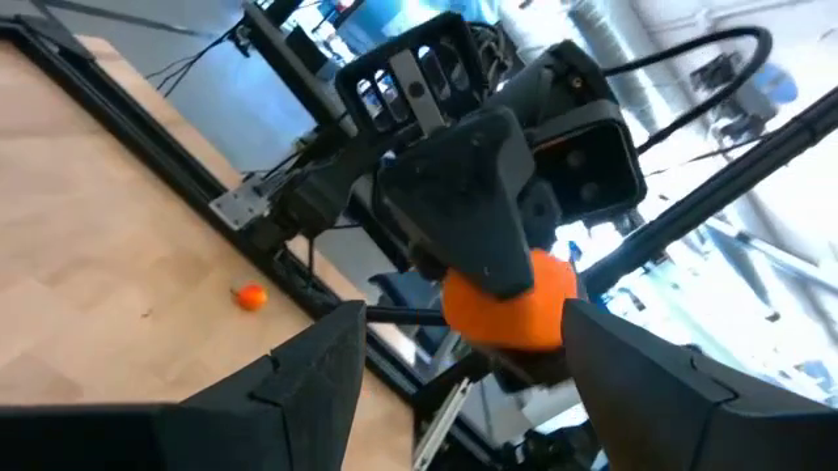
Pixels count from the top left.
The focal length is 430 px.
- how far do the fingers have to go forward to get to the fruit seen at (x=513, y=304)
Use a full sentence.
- Along the tool axis, the fruit seen at (x=513, y=304) sits beyond the tool tip by 0.011 m.
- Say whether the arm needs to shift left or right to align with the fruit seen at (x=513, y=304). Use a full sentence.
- In this image, the fruit seen at (x=513, y=304) sits on the gripper's right.
